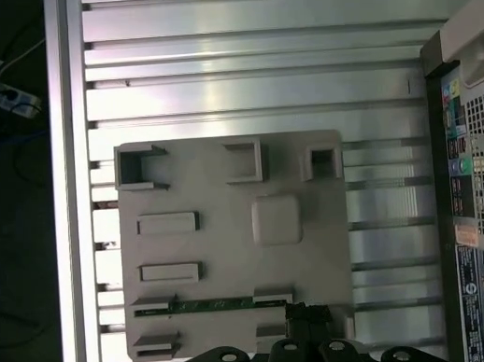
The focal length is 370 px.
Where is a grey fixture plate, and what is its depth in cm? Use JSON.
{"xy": [294, 174], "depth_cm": 35.6}
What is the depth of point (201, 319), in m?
0.35
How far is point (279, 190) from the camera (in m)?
0.35
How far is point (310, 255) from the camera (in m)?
0.35
